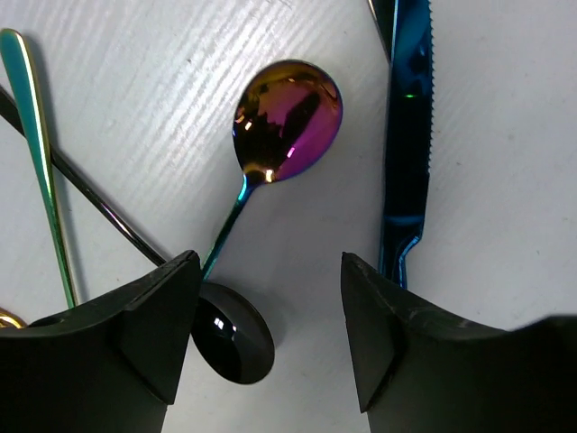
Depth check: which is nearer the camera, the point at <66, 420> or the point at <505, 294>? The closer one is the point at <66, 420>.
What's the distance from my viewpoint to the point at <228, 331>? Maybe 0.167 meters.
How far off is the point at <292, 99> from whoever took this picture? Looks like 0.127 meters.
depth of the point at <224, 373> Close to 0.173 meters.
Would the point at <385, 222> be more than 0.066 meters from the camera in this shot? Write 1 for yes and 0 for no. 1
Can you estimate how far the point at <109, 207> is from the point at <292, 99>? That's roughly 0.099 meters.
